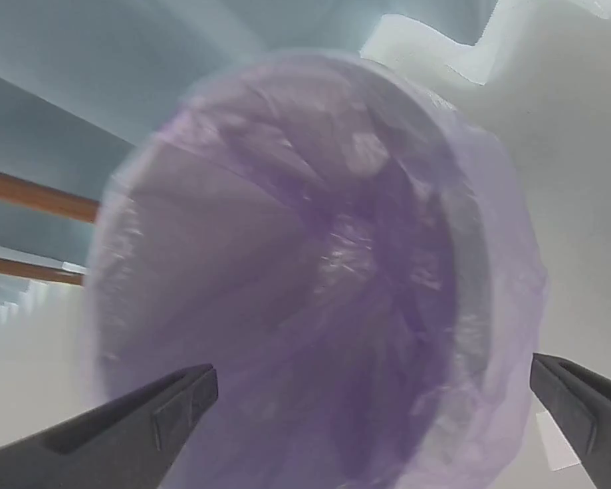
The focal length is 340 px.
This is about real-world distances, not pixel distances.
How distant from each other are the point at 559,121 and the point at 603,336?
0.723 feet

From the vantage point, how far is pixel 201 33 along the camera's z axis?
0.300 metres

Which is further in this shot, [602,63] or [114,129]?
[114,129]

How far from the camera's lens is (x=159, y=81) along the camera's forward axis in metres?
0.373

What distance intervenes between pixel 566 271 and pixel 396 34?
361mm

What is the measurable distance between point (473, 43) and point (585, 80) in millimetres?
134

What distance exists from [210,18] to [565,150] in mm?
372

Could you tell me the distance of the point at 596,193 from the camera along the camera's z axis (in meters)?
0.249

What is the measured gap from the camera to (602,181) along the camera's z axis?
246mm

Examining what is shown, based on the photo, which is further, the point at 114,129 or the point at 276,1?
the point at 114,129

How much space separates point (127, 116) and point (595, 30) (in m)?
0.564

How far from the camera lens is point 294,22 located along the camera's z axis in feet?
1.026

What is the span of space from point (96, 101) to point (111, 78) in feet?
0.101

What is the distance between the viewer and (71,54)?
0.974 ft

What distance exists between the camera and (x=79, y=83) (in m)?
0.321

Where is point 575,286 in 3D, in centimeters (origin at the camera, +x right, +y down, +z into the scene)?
(24.1, 4.5, 25.2)

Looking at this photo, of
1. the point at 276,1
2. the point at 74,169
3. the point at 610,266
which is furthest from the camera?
the point at 74,169

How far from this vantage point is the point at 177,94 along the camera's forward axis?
0.396 meters

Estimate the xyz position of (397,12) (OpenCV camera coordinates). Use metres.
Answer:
(0.104, -0.286, 0.355)

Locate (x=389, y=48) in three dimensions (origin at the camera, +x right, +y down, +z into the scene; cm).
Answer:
(10.7, -26.4, 40.7)

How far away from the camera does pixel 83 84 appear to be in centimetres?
32.4

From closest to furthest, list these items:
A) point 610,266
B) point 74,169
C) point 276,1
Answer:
1. point 610,266
2. point 276,1
3. point 74,169

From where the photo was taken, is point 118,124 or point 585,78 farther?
point 118,124
